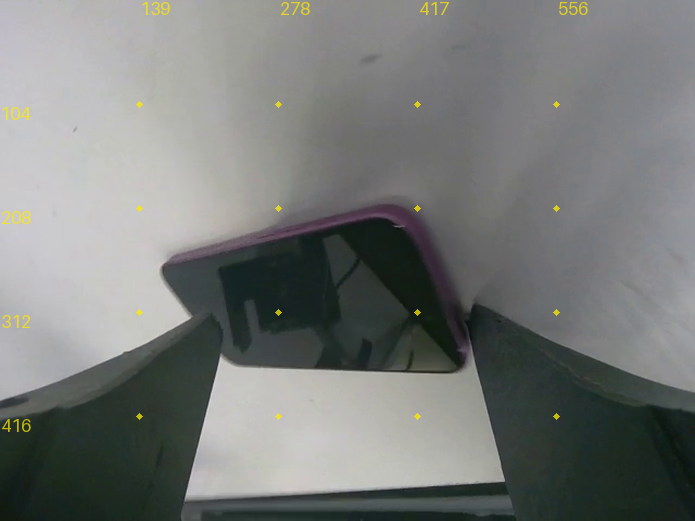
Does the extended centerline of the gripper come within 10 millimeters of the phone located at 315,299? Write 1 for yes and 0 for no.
0
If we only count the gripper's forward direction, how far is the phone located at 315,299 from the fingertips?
20 millimeters.
